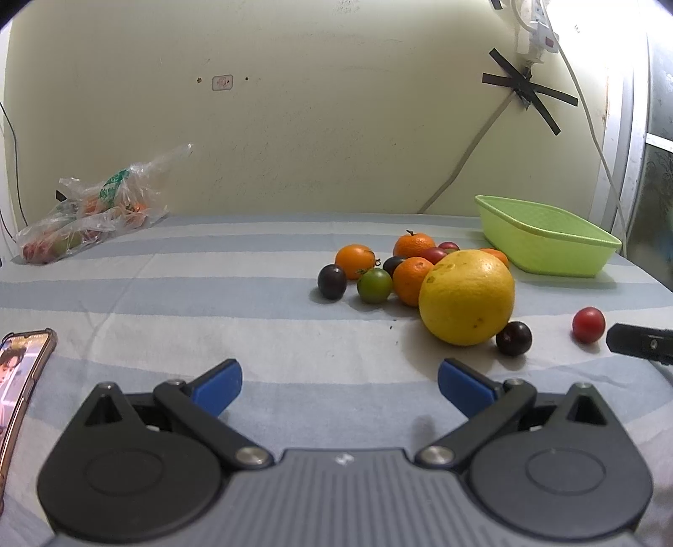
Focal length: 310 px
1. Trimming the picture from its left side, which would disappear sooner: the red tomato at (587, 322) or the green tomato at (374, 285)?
The green tomato.
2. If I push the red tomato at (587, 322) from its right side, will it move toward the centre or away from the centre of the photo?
Toward the centre.
